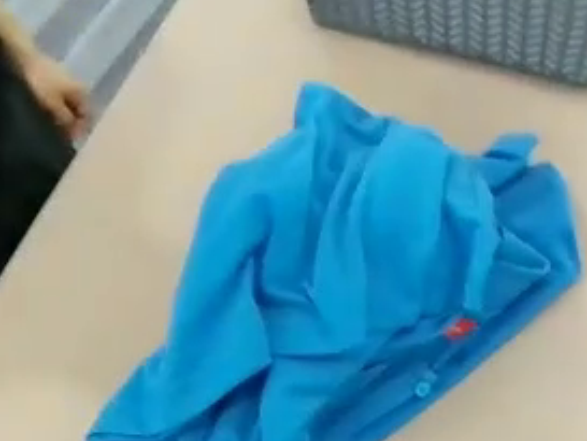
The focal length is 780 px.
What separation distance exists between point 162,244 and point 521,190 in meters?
0.29

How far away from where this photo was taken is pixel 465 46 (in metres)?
0.67

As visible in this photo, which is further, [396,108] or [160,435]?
[396,108]

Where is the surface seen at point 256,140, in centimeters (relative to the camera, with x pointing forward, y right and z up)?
(67.5, -3.0, 6.9)

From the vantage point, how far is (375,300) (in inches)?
18.62

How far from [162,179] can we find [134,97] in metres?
0.10

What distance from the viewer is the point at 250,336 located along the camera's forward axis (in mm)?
455

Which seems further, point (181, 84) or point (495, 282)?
point (181, 84)

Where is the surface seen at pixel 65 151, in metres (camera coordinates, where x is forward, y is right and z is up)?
(0.897, -0.267, 0.085)

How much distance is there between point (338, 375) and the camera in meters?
0.46

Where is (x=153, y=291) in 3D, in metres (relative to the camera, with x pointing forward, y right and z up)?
(0.613, -0.110, -0.056)

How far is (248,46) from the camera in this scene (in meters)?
0.73

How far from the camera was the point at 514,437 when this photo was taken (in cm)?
51.7

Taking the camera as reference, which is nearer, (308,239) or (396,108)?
(308,239)

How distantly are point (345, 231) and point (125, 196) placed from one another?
0.26 metres

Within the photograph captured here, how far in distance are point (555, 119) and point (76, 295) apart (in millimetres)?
432

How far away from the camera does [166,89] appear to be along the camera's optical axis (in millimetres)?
721

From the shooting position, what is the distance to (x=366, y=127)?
0.56m

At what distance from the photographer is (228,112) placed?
69.6 cm

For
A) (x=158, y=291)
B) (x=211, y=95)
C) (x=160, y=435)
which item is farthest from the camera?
(x=211, y=95)

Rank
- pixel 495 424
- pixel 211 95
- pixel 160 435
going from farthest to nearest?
pixel 211 95 > pixel 495 424 > pixel 160 435

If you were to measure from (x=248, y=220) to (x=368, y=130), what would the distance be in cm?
13.9

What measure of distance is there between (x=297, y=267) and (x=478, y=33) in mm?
305
